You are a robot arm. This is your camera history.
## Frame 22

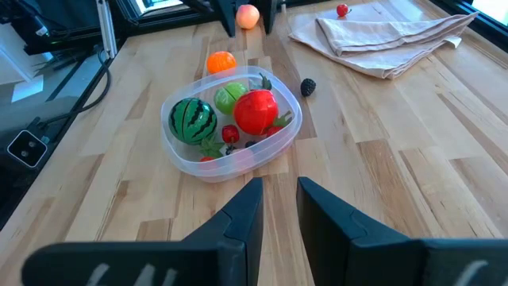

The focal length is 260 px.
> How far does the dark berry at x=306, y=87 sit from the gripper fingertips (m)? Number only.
0.299
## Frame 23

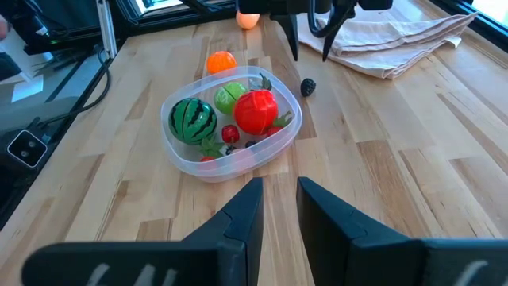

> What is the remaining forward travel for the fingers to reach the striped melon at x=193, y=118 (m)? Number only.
0.199
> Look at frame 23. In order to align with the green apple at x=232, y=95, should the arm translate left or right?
left
